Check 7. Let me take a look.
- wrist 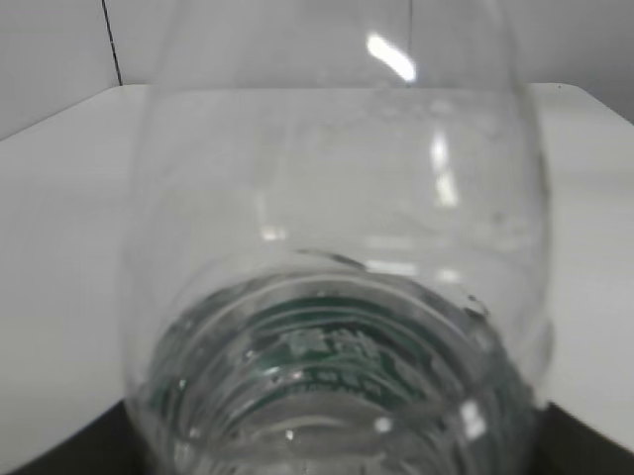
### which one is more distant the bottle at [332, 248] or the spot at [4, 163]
The spot at [4, 163].

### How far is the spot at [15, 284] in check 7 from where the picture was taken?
Approximately 26.2 centimetres.

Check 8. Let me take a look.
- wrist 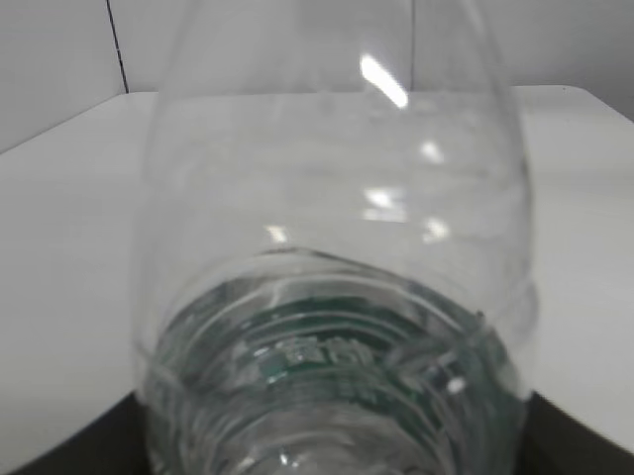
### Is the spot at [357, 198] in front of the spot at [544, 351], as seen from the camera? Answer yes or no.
No.

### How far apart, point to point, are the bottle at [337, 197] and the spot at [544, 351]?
Approximately 17.5 centimetres.

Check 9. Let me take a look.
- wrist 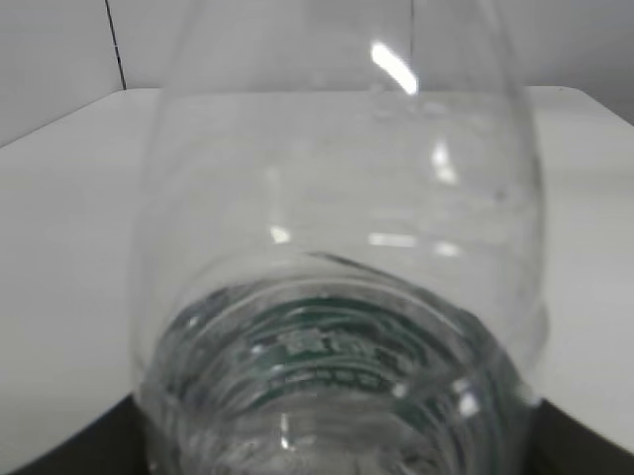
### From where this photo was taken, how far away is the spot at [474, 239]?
Approximately 29.6 centimetres.

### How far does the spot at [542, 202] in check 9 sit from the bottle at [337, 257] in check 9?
Approximately 15.5 centimetres.

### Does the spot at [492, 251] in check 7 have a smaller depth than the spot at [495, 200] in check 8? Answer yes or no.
Yes.

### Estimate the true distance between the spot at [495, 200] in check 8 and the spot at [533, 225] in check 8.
Approximately 3.5 centimetres.

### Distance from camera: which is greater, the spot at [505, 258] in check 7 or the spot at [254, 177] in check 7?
The spot at [254, 177] in check 7.

